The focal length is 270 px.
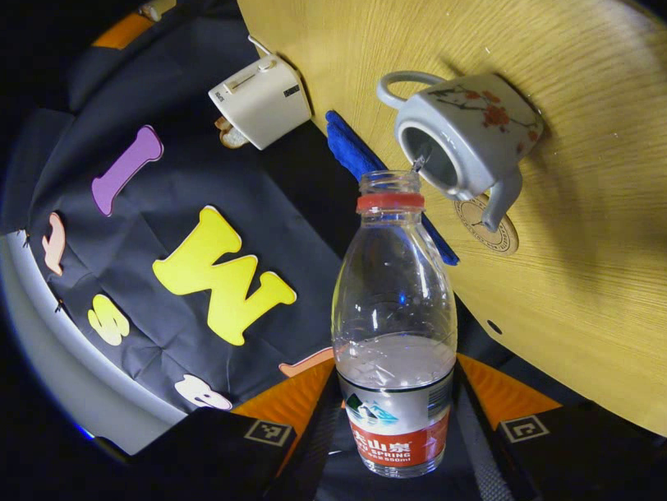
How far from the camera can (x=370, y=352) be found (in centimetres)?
8.7

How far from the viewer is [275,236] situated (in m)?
0.628

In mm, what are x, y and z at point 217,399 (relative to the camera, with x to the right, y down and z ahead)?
(-513, 647, 804)

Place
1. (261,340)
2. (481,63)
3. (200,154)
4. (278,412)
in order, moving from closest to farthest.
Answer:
1. (278,412)
2. (481,63)
3. (200,154)
4. (261,340)

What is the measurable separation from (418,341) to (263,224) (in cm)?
58.3

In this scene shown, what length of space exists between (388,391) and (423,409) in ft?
0.065

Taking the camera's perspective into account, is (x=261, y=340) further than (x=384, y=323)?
Yes

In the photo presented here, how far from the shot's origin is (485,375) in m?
0.088

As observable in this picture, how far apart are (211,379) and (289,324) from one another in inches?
18.11

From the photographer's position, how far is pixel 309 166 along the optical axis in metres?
0.593

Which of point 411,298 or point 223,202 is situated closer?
point 411,298

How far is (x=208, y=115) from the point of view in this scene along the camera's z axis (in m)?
0.548

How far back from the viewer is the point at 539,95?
96 millimetres

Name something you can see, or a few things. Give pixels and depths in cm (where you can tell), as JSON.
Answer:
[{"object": "table", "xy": [615, 197], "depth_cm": 8.8}, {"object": "open teapot", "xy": [467, 139]}, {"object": "water bottle", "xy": [394, 322]}]

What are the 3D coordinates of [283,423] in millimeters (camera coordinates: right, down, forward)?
(-23, 70, 75)

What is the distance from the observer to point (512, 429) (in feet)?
0.156

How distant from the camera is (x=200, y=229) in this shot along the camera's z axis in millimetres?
621

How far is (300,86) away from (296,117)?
8.5 cm
